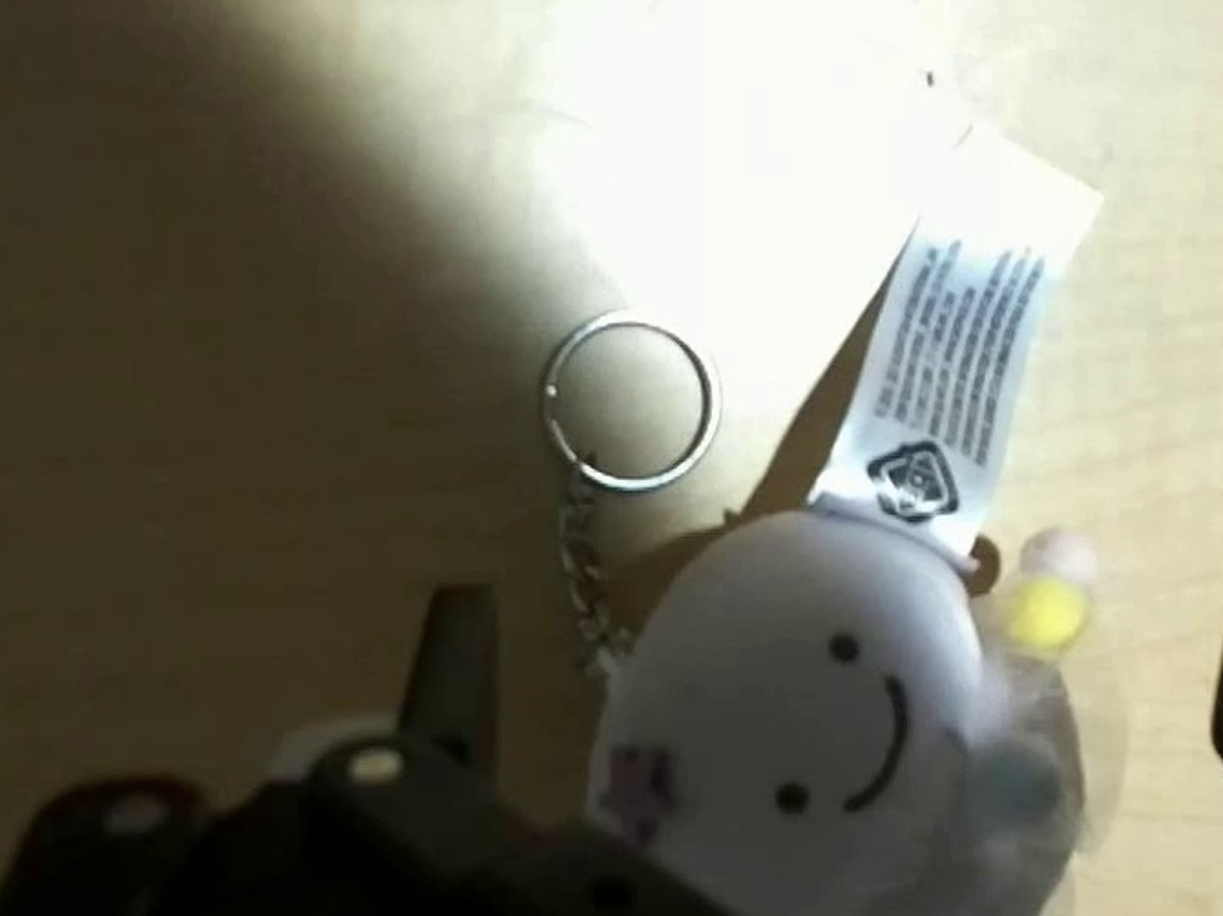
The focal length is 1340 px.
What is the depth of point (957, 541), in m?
0.198
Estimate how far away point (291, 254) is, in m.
0.201
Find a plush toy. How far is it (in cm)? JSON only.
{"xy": [840, 749], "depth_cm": 16.2}
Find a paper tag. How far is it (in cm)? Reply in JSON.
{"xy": [1010, 210], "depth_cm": 21.8}
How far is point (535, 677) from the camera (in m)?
0.214
